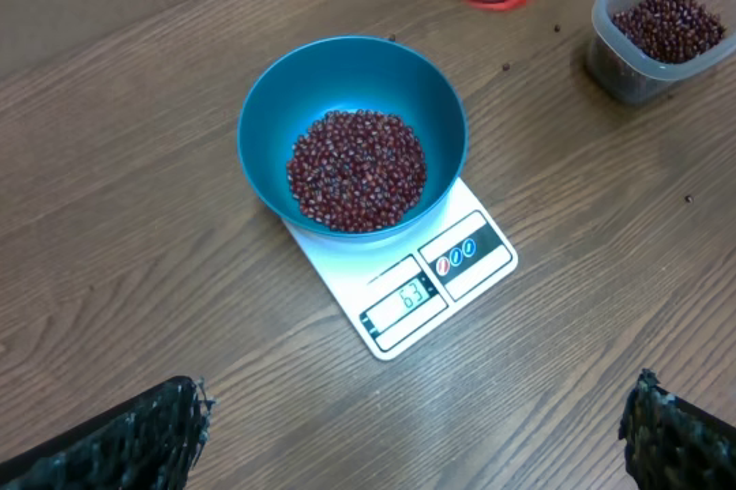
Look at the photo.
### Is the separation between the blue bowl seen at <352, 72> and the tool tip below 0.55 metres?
yes

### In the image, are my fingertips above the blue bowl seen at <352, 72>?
no

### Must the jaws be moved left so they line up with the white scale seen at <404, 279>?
yes

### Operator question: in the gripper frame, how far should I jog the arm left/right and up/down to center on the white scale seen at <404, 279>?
0.012 metres to the left, then 0.118 metres down

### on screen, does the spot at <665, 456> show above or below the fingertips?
below

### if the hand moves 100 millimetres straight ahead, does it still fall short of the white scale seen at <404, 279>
yes

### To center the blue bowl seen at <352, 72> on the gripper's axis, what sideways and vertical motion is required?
0.056 metres to the left, then 0.040 metres up

